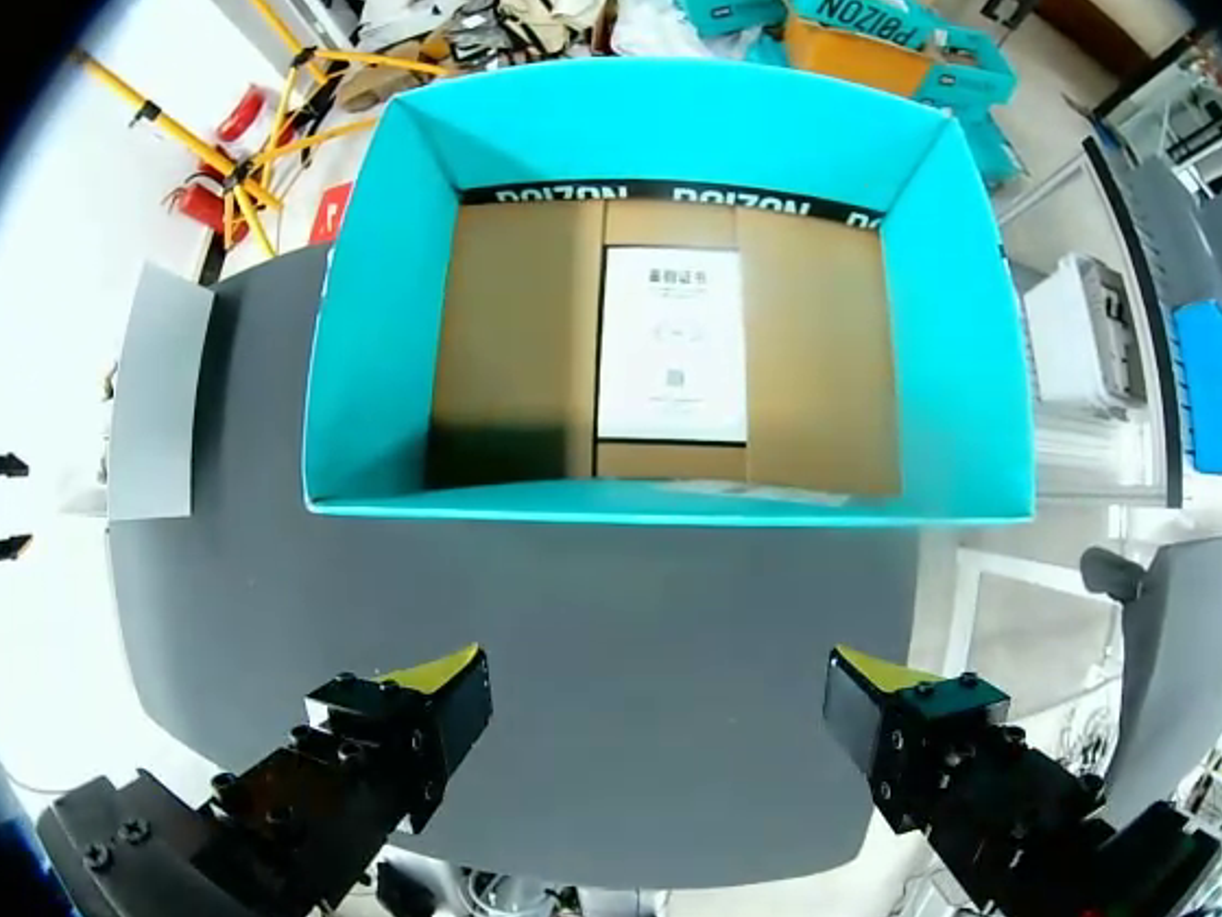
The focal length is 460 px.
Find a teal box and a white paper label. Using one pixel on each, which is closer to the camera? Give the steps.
Teal box: at (520, 132), depth ≈ 25.3 cm
White paper label: at (671, 304), depth ≈ 34.8 cm
Compare the depths: 25.3 < 34.8
Answer: teal box
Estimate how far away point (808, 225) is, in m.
0.342
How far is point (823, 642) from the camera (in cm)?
35.4
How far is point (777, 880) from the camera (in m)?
0.359
